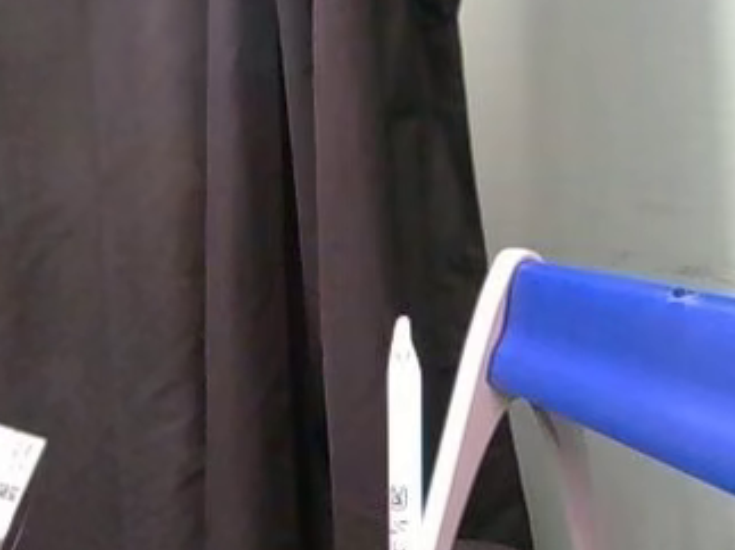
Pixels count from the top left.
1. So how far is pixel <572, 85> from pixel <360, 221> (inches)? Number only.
14.8
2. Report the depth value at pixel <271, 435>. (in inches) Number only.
40.3
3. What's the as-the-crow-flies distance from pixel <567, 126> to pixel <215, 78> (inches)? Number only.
16.8
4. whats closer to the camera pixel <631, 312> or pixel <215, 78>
pixel <631, 312>
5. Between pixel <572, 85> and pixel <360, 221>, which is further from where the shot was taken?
pixel <572, 85>
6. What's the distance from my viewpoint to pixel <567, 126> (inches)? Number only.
43.8
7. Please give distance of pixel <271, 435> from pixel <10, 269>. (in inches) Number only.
16.3
